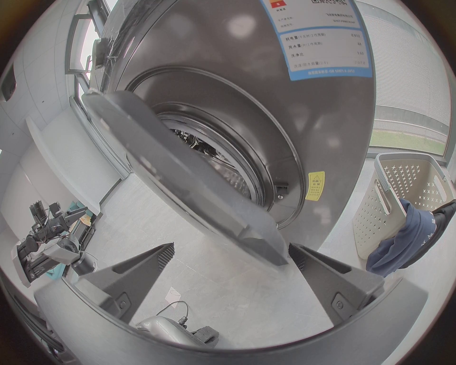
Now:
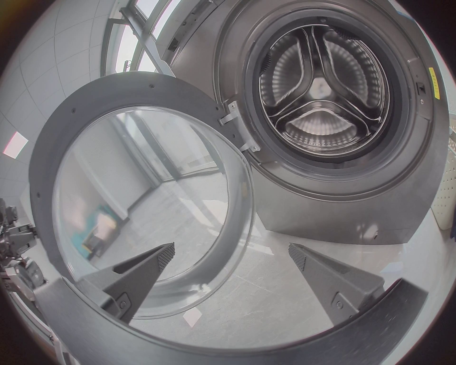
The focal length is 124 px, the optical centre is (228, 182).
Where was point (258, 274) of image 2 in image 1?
[195, 262]
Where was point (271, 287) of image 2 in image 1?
[202, 272]
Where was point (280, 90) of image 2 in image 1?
hidden
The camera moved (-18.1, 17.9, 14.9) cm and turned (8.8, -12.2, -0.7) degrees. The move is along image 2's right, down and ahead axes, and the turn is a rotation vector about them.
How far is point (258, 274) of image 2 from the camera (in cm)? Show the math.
In image 1: (195, 262)
Lens distortion: too large to triangulate
Depth by eye ~ 40.4 cm
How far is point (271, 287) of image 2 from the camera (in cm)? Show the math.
In image 1: (202, 272)
Lens distortion: too large to triangulate
Depth by eye ~ 33.9 cm
